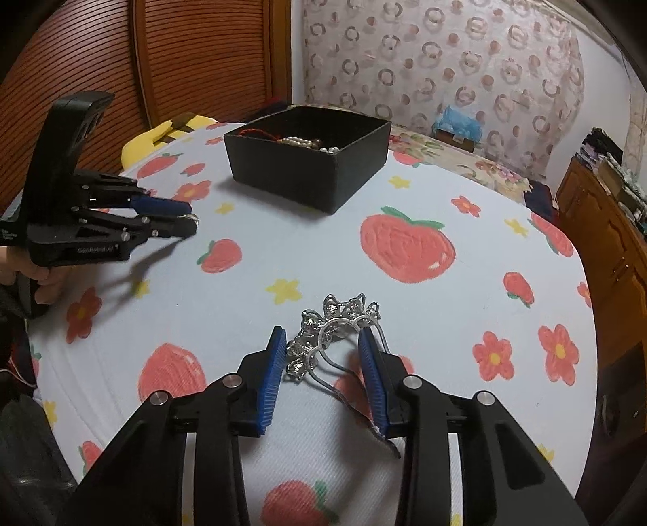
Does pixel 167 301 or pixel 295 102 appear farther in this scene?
pixel 295 102

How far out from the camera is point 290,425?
10.7 centimetres

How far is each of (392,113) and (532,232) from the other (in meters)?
1.983

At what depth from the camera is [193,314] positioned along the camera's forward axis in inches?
5.76

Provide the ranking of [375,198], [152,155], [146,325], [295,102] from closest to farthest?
1. [146,325]
2. [375,198]
3. [152,155]
4. [295,102]

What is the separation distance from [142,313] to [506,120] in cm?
217.3

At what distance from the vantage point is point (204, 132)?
1.273 ft

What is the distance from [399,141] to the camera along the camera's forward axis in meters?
1.036

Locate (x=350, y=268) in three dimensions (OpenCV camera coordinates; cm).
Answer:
(1.9, -0.3, 17.1)

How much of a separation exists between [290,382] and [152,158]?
44.0 centimetres

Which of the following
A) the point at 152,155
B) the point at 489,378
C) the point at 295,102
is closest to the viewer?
the point at 489,378

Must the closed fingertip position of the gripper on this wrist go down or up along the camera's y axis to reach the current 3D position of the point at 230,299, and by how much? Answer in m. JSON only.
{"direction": "up", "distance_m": 0.019}

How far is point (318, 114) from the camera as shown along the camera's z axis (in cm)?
26.6

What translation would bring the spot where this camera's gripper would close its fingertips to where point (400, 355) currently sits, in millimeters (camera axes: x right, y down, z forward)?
(43, 10, 1)

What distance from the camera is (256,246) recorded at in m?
0.184

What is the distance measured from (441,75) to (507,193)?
1.221 metres

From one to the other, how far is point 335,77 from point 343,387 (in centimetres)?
233.0

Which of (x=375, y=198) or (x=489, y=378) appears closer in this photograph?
(x=489, y=378)

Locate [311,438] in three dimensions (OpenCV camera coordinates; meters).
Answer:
(-0.005, 0.081, 0.103)

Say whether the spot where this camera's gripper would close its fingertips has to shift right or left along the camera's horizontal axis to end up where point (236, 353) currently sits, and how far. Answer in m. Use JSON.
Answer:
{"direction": "left", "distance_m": 0.050}

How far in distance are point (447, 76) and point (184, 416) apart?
2145 mm

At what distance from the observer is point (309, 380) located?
12.3 cm

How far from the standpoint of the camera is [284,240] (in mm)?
188

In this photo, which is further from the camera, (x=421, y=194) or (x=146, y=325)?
(x=421, y=194)

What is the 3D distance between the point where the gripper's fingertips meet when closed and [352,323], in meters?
0.021

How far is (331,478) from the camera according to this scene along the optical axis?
0.293 feet

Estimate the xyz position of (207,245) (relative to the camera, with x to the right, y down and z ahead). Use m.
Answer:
(-0.093, -0.022, 0.186)
